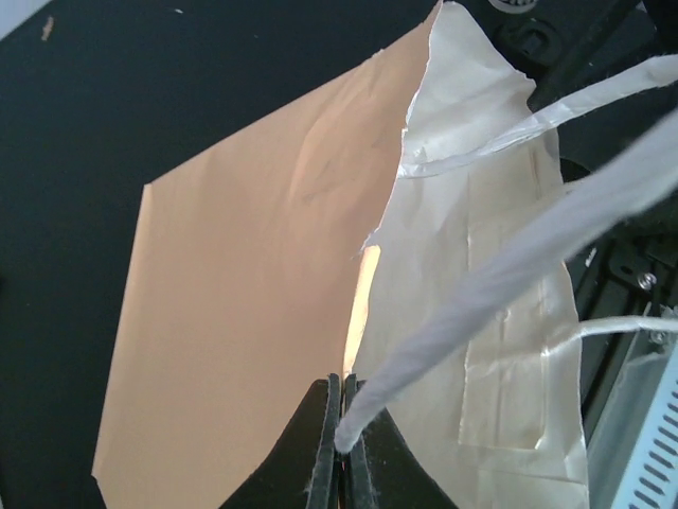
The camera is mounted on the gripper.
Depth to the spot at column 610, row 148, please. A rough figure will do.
435 millimetres
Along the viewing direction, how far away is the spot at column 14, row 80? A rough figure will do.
487 millimetres
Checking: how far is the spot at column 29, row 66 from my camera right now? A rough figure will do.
495 millimetres
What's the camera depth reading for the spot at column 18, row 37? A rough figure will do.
512 millimetres
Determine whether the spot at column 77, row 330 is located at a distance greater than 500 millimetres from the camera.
No
